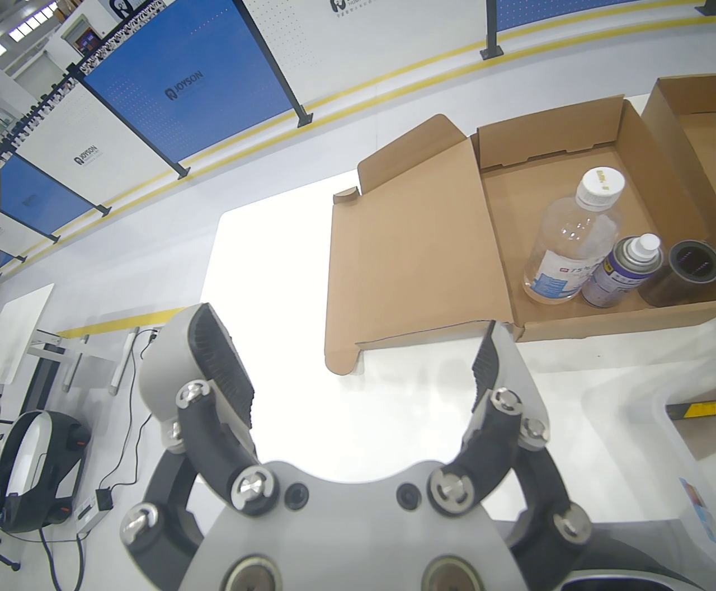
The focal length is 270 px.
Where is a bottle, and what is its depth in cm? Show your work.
Pixel: (580, 226)
Opposite edges: (541, 223), (611, 247)
Apparent size = √((611 - 541)² + (247 - 223)²) = 74 px
Physical size ≈ 6.2 cm
Distance from the camera = focal length · physical size / apparent size = 270 · 6.2 / 74 = 22.6 cm
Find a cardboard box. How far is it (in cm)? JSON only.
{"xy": [431, 251], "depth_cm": 38.1}
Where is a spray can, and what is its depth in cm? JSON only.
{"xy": [635, 259], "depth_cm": 23.4}
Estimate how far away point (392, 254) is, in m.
0.42
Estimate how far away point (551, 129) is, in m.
0.38
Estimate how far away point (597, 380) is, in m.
0.29
